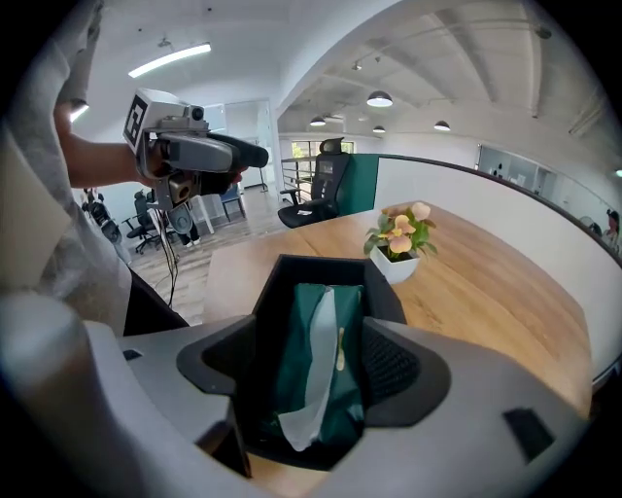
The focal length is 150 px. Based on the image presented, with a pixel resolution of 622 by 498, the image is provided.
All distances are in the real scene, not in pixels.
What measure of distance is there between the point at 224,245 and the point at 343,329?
2.22m

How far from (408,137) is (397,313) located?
7.39 meters

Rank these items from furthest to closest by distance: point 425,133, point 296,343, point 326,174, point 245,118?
point 425,133
point 245,118
point 326,174
point 296,343

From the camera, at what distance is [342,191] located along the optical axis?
1402 mm

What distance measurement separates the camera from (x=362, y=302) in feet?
0.49

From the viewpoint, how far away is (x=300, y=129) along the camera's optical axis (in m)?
4.32

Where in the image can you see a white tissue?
(309, 390)

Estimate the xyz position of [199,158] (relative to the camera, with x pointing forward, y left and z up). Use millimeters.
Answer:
(105, 105, 82)

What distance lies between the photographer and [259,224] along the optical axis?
246.0 cm

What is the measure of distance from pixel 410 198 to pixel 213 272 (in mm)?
1028

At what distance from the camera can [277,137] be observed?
9.347 ft

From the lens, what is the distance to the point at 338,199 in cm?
149.6

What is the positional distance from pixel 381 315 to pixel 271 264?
0.869ft

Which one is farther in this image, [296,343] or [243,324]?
[296,343]

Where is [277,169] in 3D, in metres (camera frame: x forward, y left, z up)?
(3.191, 0.818, 1.800)

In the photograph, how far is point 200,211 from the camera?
2.60 m

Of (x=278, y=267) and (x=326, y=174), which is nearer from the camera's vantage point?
(x=278, y=267)

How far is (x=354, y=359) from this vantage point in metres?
0.09
